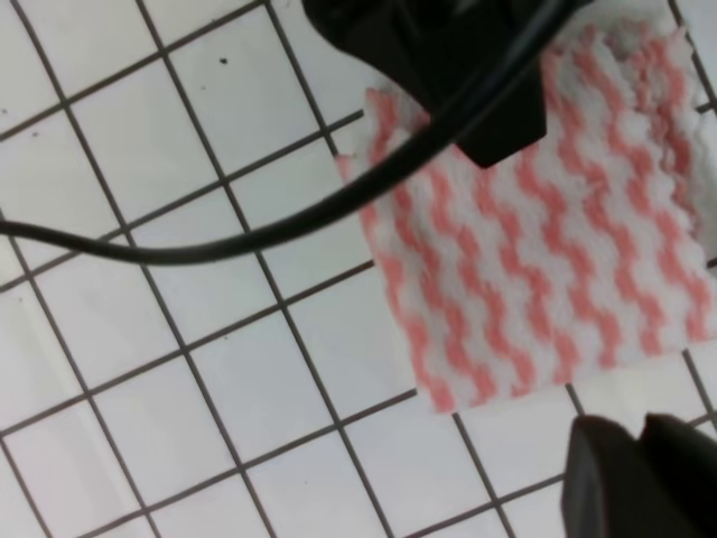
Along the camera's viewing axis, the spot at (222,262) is 9.8 inches out.
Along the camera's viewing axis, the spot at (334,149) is 9.5 inches out.
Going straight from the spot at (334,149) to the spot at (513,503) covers 5.6 inches.
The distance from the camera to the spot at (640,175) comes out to 8.7 inches.
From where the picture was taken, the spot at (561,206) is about 8.8 inches away.
